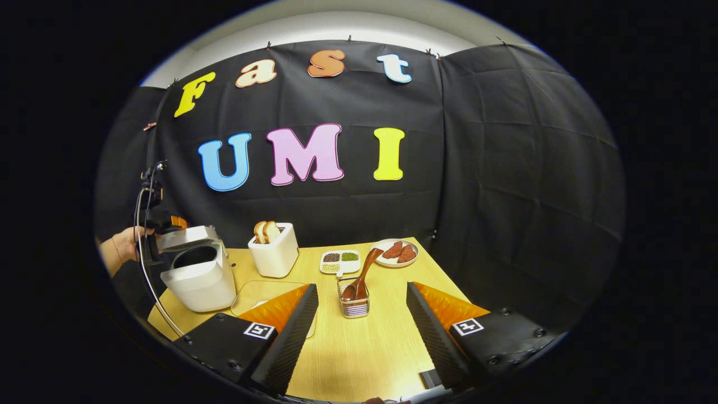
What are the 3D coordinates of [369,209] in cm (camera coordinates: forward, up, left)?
(90.4, -1.9, -4.8)

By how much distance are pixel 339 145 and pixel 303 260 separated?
23.81 inches

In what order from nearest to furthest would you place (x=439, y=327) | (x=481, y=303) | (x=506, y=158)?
(x=439, y=327), (x=506, y=158), (x=481, y=303)

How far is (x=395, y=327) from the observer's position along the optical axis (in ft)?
1.121

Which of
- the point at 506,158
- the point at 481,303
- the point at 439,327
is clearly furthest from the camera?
the point at 481,303

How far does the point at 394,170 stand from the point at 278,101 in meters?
0.721

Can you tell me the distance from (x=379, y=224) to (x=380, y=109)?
67.7 centimetres

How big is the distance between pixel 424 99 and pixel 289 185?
2.966 ft

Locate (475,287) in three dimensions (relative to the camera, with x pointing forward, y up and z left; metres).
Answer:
(0.721, -0.489, -0.617)

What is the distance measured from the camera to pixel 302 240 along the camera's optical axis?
89.0cm

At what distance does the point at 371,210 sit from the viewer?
2.975 ft

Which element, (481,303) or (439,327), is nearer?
(439,327)

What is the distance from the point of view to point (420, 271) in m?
0.560

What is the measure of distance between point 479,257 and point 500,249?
127 millimetres

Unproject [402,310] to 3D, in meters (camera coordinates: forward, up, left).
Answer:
(0.399, -0.319, -0.115)

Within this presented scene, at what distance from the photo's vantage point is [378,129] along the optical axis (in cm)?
80.5

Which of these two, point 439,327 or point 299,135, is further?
point 299,135

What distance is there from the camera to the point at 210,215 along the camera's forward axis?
70.5cm

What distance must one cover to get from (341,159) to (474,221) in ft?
2.448

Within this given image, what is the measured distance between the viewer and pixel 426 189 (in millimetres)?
926

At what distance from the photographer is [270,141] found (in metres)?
0.732

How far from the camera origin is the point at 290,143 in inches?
29.80

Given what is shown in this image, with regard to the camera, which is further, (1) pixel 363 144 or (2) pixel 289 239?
(1) pixel 363 144
